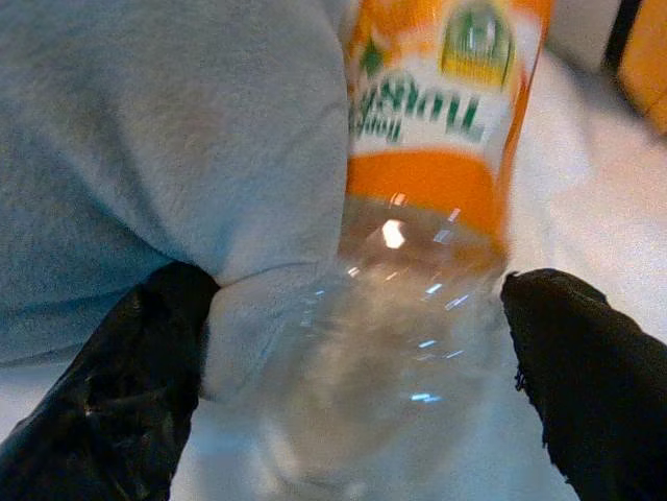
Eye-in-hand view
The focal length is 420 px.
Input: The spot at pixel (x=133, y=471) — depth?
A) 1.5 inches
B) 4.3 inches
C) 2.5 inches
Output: C
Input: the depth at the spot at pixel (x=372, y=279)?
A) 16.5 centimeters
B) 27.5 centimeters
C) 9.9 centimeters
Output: C
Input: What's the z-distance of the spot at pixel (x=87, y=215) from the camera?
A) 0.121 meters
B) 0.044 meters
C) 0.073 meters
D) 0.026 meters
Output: C
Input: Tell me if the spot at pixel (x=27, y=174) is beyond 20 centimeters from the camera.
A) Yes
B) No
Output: B
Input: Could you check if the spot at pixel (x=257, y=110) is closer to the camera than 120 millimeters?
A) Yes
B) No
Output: A
